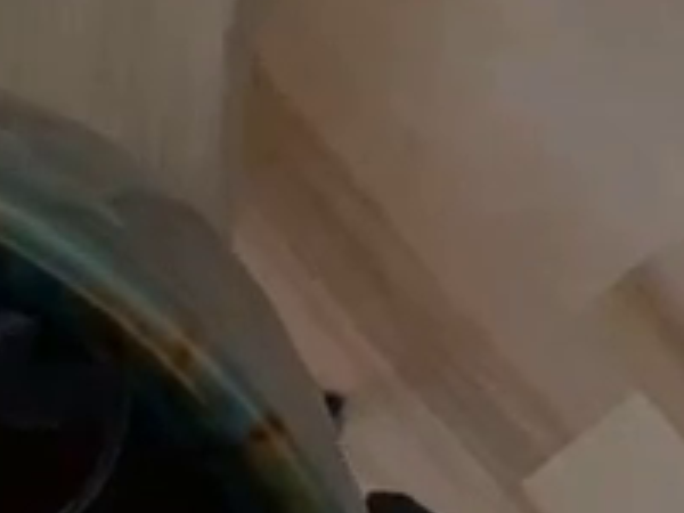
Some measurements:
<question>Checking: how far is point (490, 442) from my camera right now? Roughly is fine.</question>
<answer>12 inches.</answer>
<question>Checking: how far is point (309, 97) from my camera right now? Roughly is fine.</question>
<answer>12 inches.</answer>
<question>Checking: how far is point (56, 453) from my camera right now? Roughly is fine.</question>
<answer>7 inches.</answer>
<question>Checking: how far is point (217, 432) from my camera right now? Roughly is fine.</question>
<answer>3 inches.</answer>
